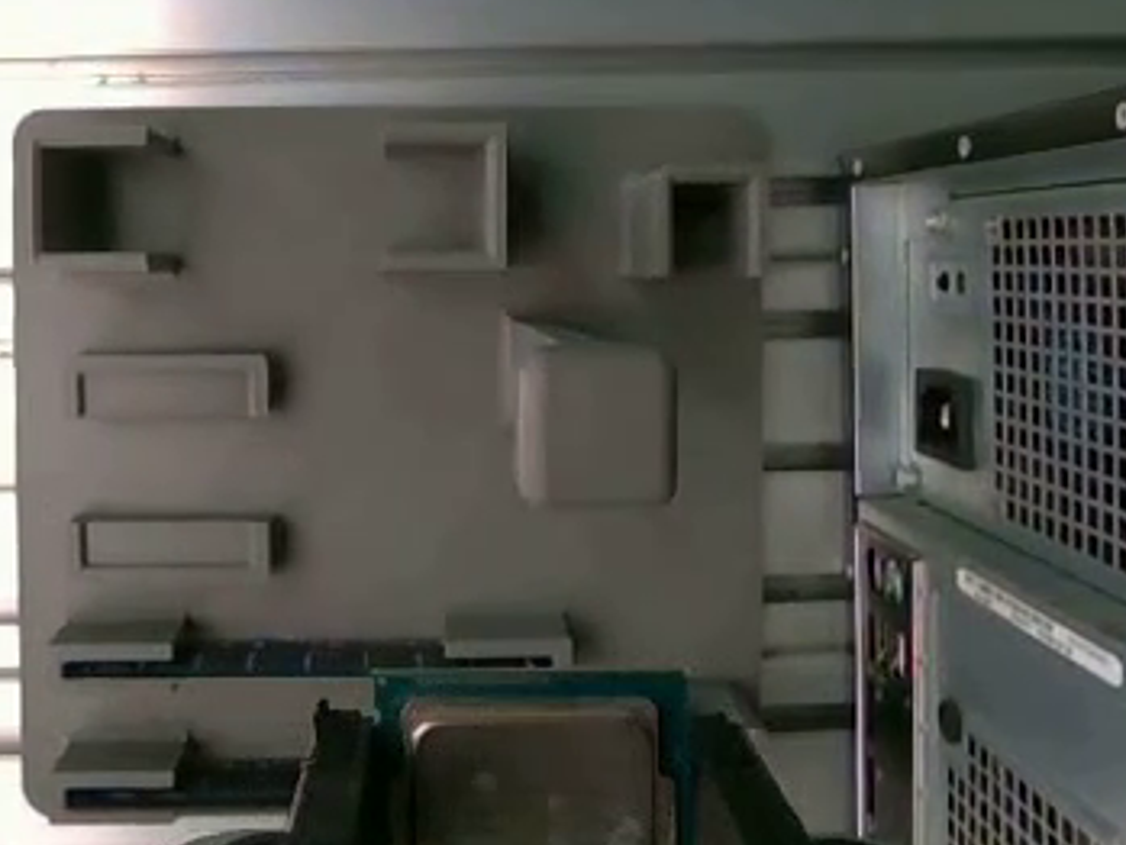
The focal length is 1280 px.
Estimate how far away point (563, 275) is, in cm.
37.2
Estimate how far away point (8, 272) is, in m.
0.376
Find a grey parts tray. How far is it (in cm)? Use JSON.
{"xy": [392, 385], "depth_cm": 37.2}
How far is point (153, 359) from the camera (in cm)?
36.0
